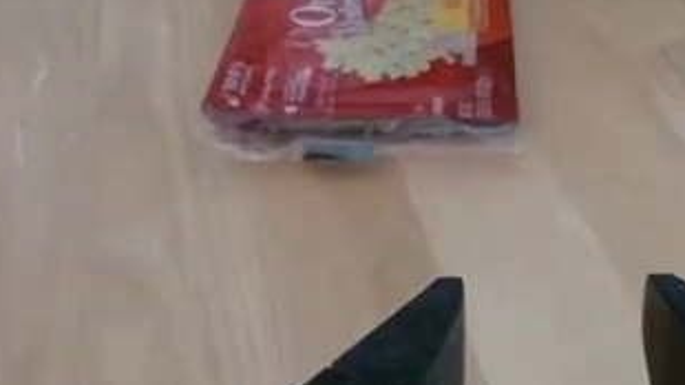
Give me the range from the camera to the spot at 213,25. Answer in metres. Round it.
Roughly 0.30 m.
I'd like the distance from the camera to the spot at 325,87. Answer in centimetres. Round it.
Roughly 25 cm.
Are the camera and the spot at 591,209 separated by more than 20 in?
Nope.
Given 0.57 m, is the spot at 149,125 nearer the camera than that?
Yep.
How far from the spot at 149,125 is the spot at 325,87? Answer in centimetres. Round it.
Roughly 6 cm.
